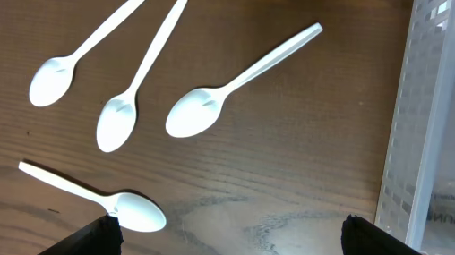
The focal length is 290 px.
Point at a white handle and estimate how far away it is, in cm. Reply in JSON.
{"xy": [134, 2], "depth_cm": 27.5}
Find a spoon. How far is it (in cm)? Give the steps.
Pixel: (194, 112)
Opposite edges: (168, 133), (312, 25)
Size in pixels = sqrt((312 - 168)^2 + (133 - 25)^2) = 180 px
Real size ≈ 16.4 cm
Distance = focal length * real size / size in pixels = 290 * 16.4 / 180 = 26.4 cm
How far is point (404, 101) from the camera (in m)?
0.237
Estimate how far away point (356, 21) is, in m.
0.249
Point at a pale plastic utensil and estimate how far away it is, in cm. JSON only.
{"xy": [141, 216], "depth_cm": 29.1}
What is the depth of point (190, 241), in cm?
28.8
